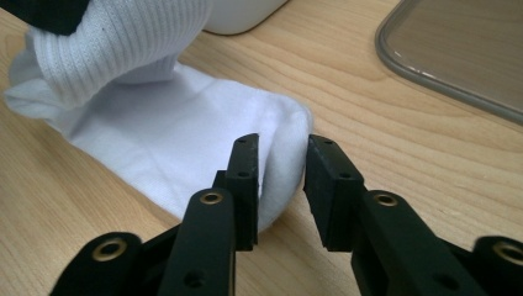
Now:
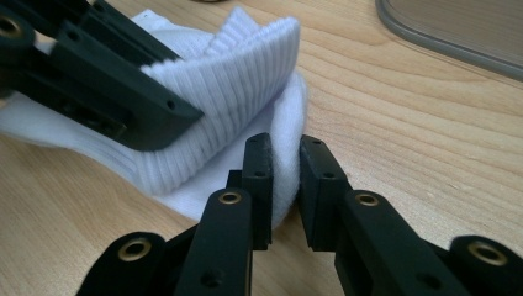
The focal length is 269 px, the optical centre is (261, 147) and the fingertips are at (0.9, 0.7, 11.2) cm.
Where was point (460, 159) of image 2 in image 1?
[449, 187]
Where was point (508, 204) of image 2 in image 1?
[491, 228]
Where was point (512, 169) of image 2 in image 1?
[495, 197]
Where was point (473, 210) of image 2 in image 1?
[460, 233]
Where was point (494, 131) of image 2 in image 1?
[478, 162]
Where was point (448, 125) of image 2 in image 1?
[439, 155]
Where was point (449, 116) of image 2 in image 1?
[440, 148]
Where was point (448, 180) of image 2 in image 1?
[438, 206]
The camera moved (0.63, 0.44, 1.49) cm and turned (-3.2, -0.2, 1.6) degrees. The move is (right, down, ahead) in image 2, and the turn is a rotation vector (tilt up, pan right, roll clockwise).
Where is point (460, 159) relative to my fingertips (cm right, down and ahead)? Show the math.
Same point in image 1: (449, 187)
Lens distortion: small
Without the rotation = (449, 187) rotated by (3.2, 0.2, -1.6) degrees = (450, 167)
Parallax in x = 450 − 460 = -10 px
Pixels from centre = 450 − 261 = 189 px
Depth = (focal length × move right − pixels from centre × move ahead) ÷ parallax = (269 × 0.63 − 189 × 1.49) ÷ (-10) = (169.47 − 281.61) ÷ (-10) = -112.14 ÷ (-10) = 11.2 cm
Right of the camera = (x − centre x) × depth ÷ focal length = (460 − 261) × 11.2 ÷ 269 = 8.3 cm
Down from the camera = (y − centre y) × depth ÷ focal length = (159 − 147) × 11.2 ÷ 269 = 0.5 cm
From the fingertips = (right, down, depth) − fingertips = (8.3, 0.5, 11.2) − (0.9, 0.7, 11.2) = (7.4, -0.2, 0.0) cm
Between the fingers? no
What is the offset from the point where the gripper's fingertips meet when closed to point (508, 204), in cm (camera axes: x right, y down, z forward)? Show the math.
Same point in image 1: (491, 228)
Lens distortion: small
Without the rotation = (491, 228) rotated by (3.2, 0.2, -1.6) degrees = (491, 206)
Parallax in x = 491 − 508 = -17 px
Pixels from centre = 491 − 261 = 230 px
Depth = (focal length × move right − pixels from centre × move ahead) ÷ parallax = (269 × 0.63 − 230 × 1.49) ÷ (-17) = (169.47 − 342.7) ÷ (-17) = -173.23 ÷ (-17) = 10.2 cm
Right of the camera = (x − centre x) × depth ÷ focal length = (508 − 261) × 10.2 ÷ 269 = 9.4 cm
Down from the camera = (y − centre y) × depth ÷ focal length = (204 − 147) × 10.2 ÷ 269 = 2.2 cm
From the fingertips = (right, down, depth) − fingertips = (9.4, 2.2, 10.2) − (0.9, 0.7, 11.2) = (8.5, 1.5, -1.0) cm
Between the fingers? no
